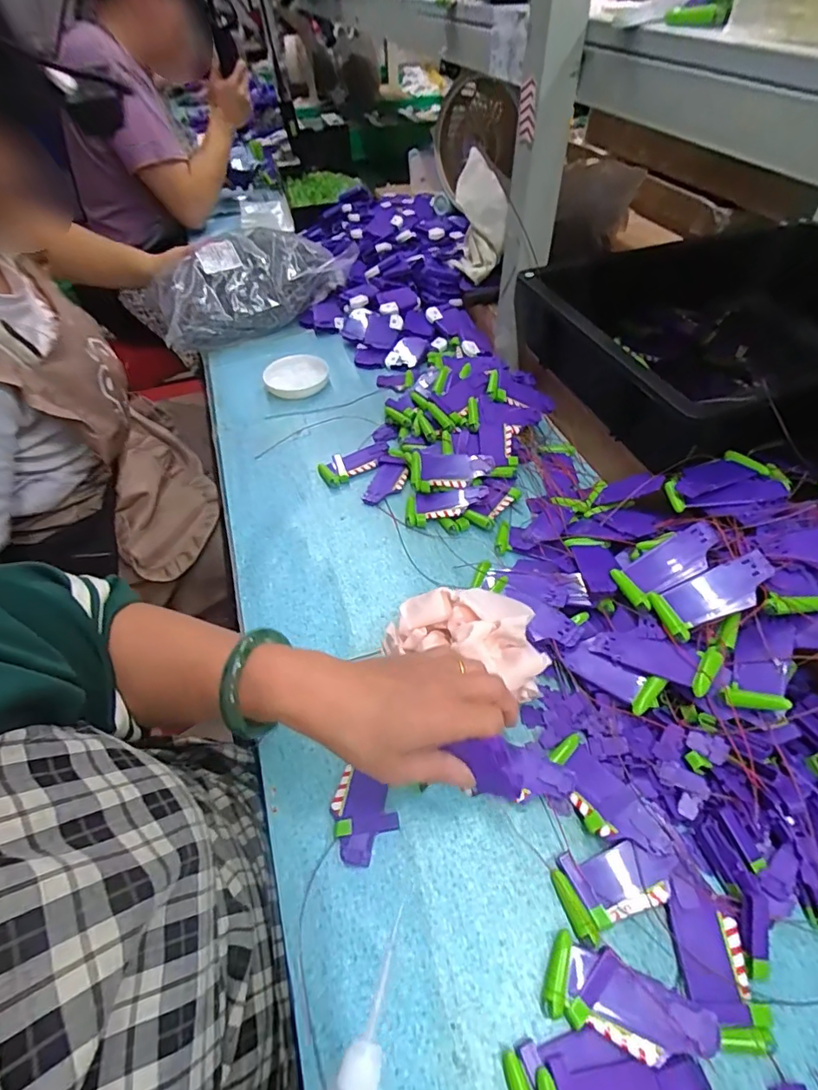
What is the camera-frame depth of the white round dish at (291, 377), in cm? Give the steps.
Edges: (262, 377), (329, 377)
Real size across the view ≈ 9.7 cm
Apparent size = 329 - 262 = 67 px
Focal length ≈ 510 px
Distance = focal length × real size / apparent size = 510 × 9.7 / 67 = 73.8 cm
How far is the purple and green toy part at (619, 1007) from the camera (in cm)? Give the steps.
Edges: (547, 964), (718, 1050)
Real size across the view ≈ 11.1 cm
Apparent size = √((718 - 547)² + (1050 - 964)²) = 191 px
Distance = focal length × real size / apparent size = 510 × 11.1 / 191 = 29.6 cm
